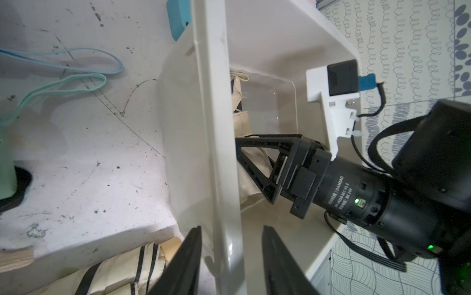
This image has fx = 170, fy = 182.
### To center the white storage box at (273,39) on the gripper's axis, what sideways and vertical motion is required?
Right by 0.043 m, up by 0.101 m.

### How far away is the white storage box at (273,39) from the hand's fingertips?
Approx. 0.172 m.

